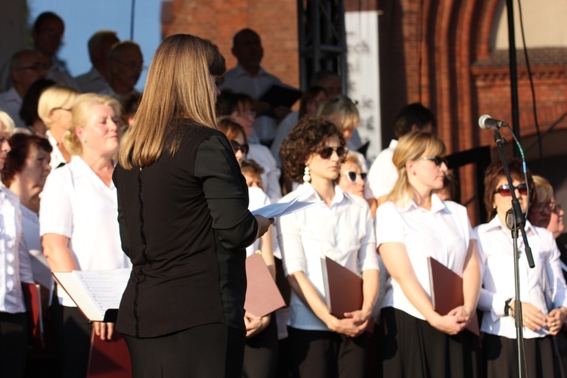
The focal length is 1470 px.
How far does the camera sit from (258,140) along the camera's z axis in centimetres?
1304

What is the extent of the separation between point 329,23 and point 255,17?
589 cm

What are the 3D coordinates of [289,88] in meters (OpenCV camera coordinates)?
(0.05, -0.93, 13.63)

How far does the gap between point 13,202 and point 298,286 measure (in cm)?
168

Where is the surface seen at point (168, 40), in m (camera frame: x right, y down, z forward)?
(-0.38, -0.49, 4.86)

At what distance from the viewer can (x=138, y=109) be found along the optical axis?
15.9ft

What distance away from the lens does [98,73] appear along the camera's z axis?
1450 centimetres

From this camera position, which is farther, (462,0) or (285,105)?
(462,0)

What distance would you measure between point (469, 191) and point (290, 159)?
535 inches

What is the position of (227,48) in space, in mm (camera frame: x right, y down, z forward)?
(-821, -2083, 21777)

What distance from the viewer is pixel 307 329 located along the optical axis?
8242 mm

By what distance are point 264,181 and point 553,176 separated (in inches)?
561

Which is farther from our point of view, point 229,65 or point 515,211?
point 229,65

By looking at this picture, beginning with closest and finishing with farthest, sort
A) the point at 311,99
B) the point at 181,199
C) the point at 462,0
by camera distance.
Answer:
1. the point at 181,199
2. the point at 311,99
3. the point at 462,0

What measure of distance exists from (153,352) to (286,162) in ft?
14.0

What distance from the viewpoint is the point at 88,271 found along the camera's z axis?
6.02 meters

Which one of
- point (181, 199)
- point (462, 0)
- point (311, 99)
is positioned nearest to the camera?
point (181, 199)

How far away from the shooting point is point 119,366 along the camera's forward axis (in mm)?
7033

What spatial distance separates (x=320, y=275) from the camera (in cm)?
838

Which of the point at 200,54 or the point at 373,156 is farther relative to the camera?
the point at 373,156

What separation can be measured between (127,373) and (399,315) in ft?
6.66

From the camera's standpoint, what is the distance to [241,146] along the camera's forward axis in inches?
336

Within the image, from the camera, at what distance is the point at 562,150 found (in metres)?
24.2
